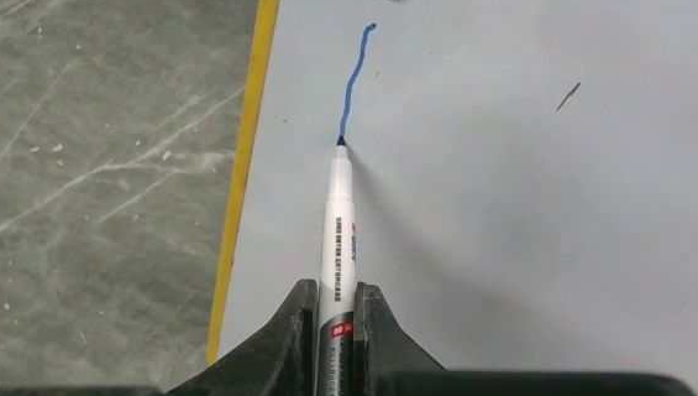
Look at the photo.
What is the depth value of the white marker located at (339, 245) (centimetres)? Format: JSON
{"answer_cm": 15.1}
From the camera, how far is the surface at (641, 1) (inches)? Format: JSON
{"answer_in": 6.5}
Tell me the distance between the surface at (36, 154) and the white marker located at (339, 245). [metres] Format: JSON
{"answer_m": 0.278}
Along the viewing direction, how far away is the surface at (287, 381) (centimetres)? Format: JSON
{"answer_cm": 8.6}
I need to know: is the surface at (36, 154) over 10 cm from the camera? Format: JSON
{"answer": true}
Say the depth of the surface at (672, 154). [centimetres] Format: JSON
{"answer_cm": 19.2}
